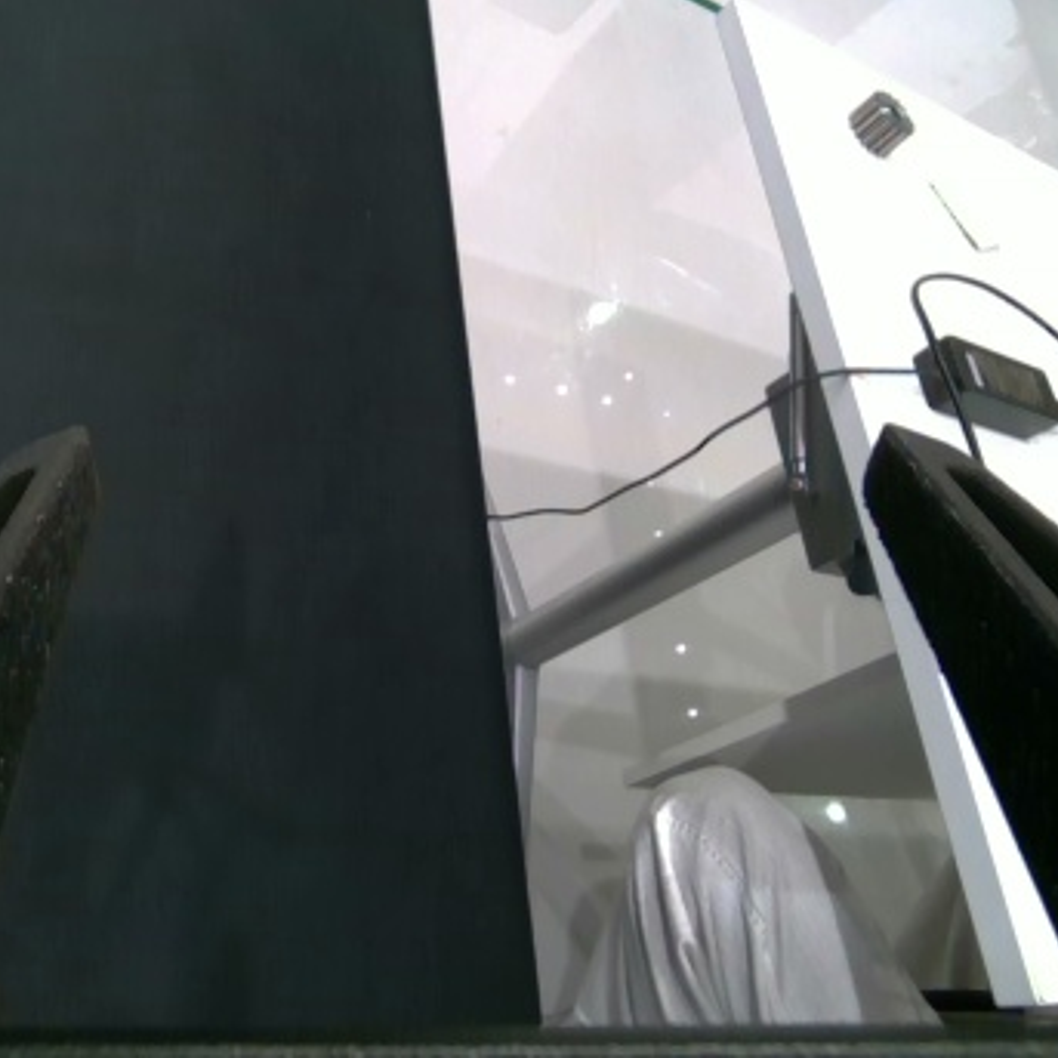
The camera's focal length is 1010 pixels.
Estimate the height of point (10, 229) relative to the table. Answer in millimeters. around 0 mm
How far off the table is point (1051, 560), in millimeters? around 310 mm
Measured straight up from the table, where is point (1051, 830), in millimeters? around 305 mm
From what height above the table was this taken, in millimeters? around 360 mm
